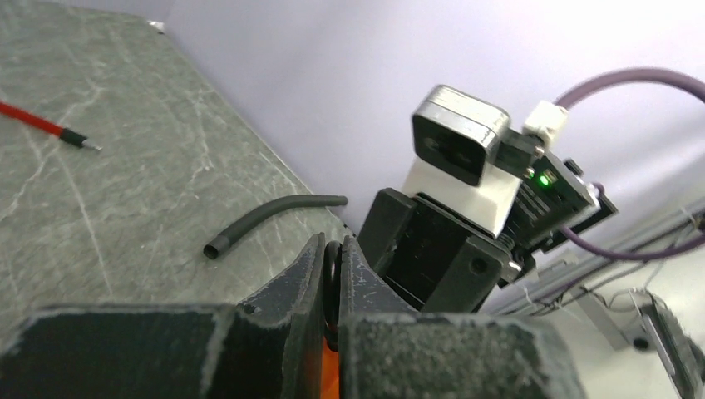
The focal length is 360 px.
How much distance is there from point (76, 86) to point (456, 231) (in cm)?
60.4

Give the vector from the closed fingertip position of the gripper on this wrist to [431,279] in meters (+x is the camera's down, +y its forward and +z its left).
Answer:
(0.025, 0.048, -0.050)

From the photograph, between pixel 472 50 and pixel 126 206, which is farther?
pixel 472 50

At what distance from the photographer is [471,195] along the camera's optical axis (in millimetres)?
191

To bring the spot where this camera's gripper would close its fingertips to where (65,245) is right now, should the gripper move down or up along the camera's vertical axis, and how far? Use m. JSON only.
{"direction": "down", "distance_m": 0.030}

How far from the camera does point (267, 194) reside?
67.8 cm

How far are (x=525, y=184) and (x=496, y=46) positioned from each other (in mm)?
505

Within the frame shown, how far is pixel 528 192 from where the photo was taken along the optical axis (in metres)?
0.23

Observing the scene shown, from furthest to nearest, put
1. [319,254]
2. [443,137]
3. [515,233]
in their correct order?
[515,233]
[443,137]
[319,254]

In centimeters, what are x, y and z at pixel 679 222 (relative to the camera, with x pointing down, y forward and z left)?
(3.6, 61.6, -57.0)

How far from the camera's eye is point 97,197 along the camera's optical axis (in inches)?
17.37

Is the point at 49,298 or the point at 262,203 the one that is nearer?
the point at 49,298

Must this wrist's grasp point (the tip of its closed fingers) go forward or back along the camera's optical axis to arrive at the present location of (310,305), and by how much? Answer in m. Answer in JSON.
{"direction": "back", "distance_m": 0.072}

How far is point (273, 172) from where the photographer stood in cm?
73.8

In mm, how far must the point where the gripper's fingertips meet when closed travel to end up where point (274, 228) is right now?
500

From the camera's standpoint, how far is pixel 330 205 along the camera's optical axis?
79.2 centimetres

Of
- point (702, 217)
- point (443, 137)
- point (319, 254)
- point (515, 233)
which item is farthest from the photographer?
point (702, 217)

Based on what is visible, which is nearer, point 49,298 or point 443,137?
point 443,137

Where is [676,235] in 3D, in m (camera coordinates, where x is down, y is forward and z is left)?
(0.060, 0.625, -0.572)

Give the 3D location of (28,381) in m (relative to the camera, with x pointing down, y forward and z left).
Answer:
(0.015, 0.030, 0.027)

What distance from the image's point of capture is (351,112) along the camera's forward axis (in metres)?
0.76

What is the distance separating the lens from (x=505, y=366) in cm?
3.1

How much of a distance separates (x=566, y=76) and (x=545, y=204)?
0.52 meters

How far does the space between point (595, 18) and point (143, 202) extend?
75.5 centimetres

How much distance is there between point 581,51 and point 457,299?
62.8cm

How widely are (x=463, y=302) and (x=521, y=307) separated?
67.9 cm

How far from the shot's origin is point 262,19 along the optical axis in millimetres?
753
